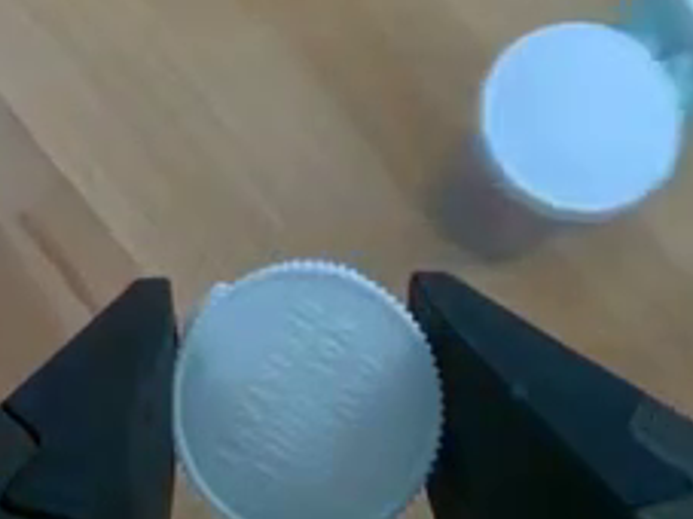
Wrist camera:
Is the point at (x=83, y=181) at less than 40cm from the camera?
yes
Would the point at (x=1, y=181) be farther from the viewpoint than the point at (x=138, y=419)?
yes
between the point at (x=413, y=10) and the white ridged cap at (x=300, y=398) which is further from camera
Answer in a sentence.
I think the point at (x=413, y=10).
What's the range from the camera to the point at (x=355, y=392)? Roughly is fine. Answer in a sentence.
It's roughly 9cm from the lens.
